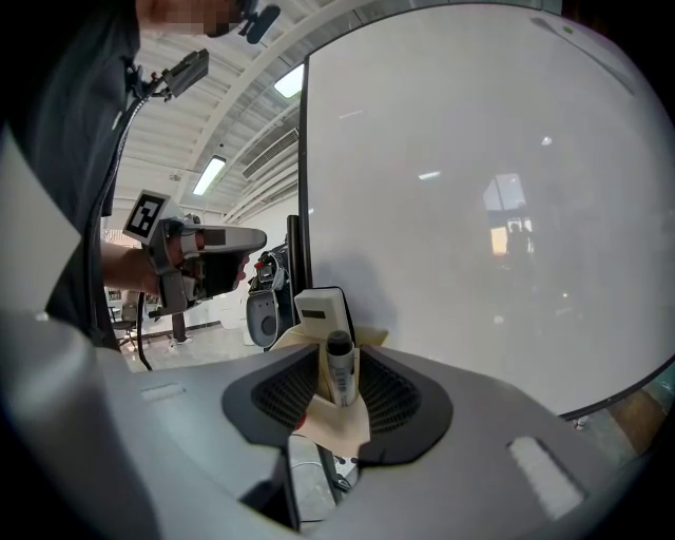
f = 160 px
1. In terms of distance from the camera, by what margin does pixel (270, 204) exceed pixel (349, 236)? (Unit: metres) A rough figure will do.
Pixel (270, 204) is farther by 2.72 m.
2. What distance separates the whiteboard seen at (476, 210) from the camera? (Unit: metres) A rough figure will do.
About 0.14 m from the camera.
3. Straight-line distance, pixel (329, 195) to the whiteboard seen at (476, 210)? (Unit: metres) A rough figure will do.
Somewhere around 0.19 m.
